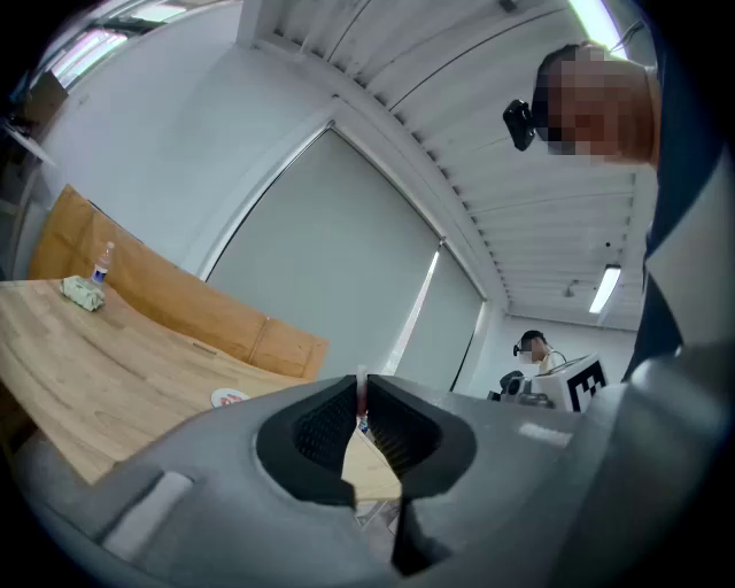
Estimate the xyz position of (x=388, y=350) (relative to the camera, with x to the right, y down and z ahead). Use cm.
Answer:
(23.3, 58.8, 170.2)

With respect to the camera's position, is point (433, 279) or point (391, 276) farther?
point (433, 279)

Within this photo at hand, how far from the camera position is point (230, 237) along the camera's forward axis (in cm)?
88.7

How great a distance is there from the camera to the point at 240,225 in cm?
92.4

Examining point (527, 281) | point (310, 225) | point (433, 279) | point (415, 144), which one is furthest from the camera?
point (527, 281)

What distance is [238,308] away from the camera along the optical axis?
2.547 ft

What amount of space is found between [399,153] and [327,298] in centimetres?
149.7

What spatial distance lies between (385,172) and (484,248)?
5.729 feet

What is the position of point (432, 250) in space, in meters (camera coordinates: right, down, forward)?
(0.803, -0.510, 1.983)

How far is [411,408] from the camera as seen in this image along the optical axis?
0.226ft

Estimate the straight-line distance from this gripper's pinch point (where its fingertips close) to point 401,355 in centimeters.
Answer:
177.4

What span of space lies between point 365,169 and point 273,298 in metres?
1.38

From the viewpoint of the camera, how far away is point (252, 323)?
819 mm

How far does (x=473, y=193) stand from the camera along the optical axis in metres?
1.60

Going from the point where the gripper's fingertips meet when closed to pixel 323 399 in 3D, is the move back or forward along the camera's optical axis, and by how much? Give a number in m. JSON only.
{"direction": "back", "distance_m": 0.030}

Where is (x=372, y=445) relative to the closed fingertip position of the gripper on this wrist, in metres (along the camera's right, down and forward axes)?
(0.022, 0.607, 0.500)

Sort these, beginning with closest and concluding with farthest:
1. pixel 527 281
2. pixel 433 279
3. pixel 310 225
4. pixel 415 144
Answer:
pixel 310 225, pixel 415 144, pixel 433 279, pixel 527 281

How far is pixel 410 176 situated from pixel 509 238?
5.042ft

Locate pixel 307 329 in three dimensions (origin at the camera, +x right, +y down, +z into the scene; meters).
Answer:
(-0.432, 0.266, 1.230)

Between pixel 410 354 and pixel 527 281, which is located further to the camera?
pixel 527 281

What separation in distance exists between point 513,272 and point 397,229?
224.4cm

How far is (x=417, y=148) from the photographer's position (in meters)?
1.38

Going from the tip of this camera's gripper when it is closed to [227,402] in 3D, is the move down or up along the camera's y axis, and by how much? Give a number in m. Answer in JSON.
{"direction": "down", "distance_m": 0.303}

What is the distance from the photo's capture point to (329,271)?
129.8cm

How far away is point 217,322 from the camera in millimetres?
714

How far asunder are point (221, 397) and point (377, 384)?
644mm

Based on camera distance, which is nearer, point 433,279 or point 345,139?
point 345,139
